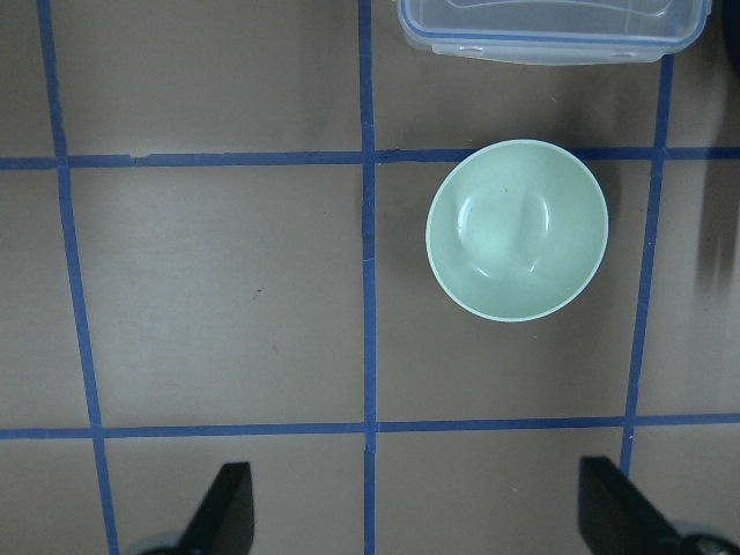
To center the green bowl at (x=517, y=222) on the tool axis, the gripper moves 10.4 cm right and 7.5 cm up.
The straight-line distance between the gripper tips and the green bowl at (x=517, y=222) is 31.5 cm.
